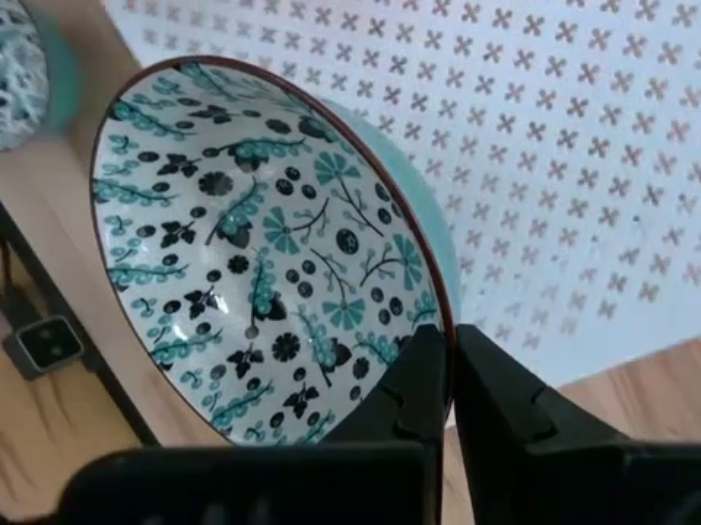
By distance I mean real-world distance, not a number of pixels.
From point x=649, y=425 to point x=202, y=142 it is 0.329 meters.
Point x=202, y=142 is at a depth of 0.147 meters.
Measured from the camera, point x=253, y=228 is 0.164 meters away.
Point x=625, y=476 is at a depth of 0.033 meters.
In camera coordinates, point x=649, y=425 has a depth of 0.300 meters.
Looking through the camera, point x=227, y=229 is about 0.165 meters away.
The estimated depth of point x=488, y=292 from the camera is 0.183 meters.
